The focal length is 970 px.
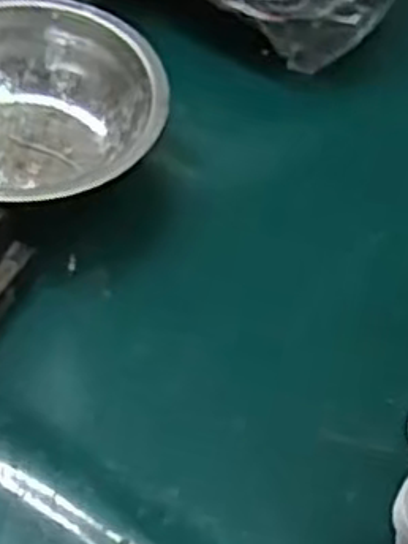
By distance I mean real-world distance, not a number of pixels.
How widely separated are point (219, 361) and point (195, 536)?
0.267 feet

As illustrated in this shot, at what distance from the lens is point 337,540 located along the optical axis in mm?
353

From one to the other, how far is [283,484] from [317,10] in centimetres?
24.6

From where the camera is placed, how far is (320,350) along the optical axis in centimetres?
41.0

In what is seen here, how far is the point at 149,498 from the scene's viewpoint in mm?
359

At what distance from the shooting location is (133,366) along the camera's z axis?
397 mm

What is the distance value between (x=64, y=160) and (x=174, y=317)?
0.325 feet

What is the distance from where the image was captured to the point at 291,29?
19.90 inches

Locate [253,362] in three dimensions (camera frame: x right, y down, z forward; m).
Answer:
(0.021, 0.038, 0.404)

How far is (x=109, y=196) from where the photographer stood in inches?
18.74

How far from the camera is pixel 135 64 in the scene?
46.1 cm

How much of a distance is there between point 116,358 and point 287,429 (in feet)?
0.249

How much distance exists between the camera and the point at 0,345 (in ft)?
1.273

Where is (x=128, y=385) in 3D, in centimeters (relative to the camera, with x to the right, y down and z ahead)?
(-3.0, 4.6, 39.0)

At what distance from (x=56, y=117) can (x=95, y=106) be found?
2.0cm

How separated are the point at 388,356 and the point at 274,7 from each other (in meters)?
0.189

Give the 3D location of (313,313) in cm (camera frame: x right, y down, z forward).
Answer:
(4.8, 1.9, 42.5)

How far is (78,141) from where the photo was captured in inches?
18.54
